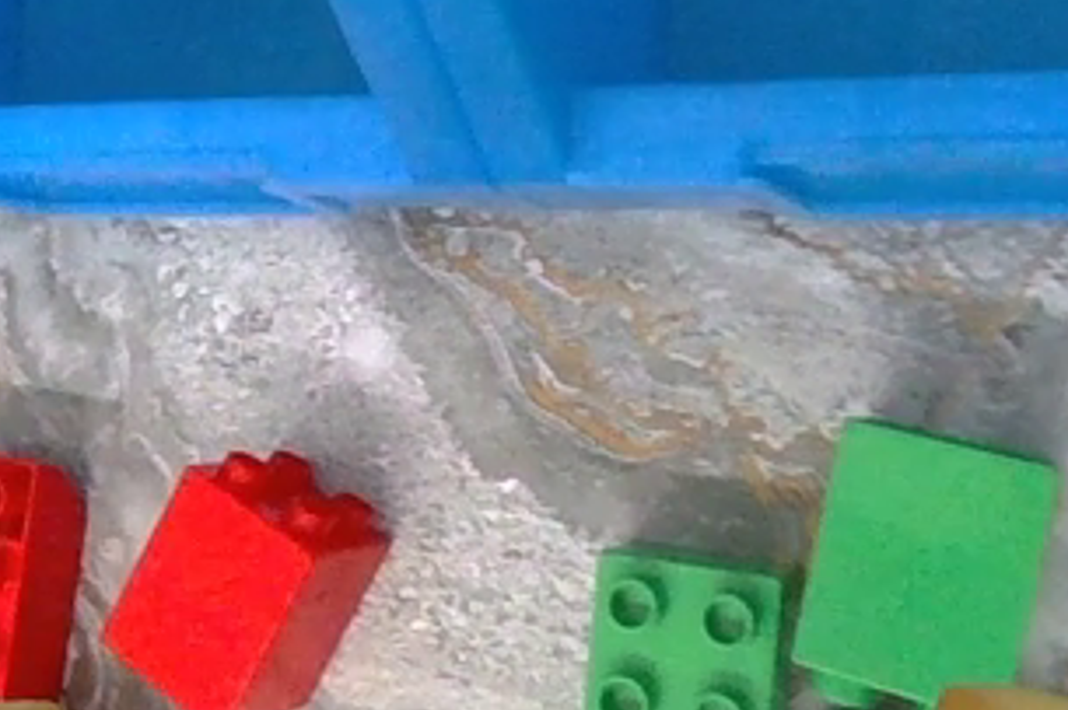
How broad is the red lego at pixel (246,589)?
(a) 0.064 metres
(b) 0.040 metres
(b)
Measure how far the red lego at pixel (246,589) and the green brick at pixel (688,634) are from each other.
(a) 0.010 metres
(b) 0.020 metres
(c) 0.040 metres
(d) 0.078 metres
(d)
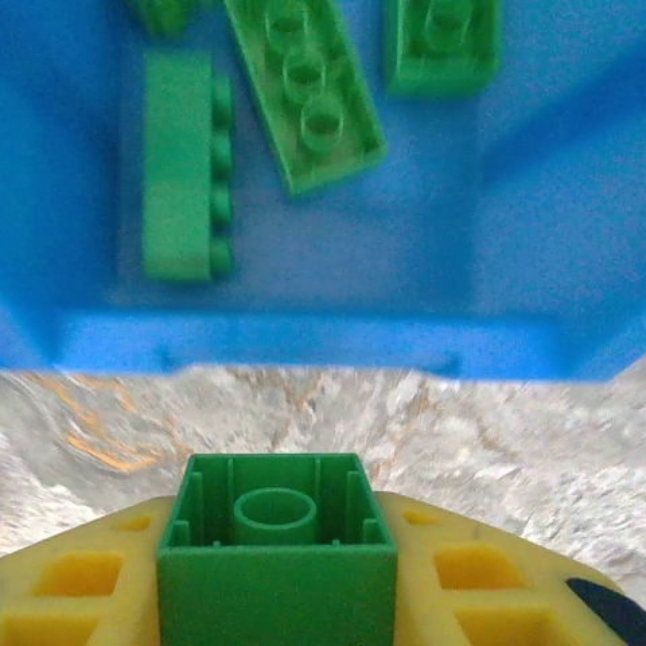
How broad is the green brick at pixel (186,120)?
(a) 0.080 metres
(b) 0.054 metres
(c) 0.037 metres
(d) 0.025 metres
(d)
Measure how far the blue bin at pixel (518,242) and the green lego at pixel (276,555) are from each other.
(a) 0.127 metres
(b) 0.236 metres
(a)
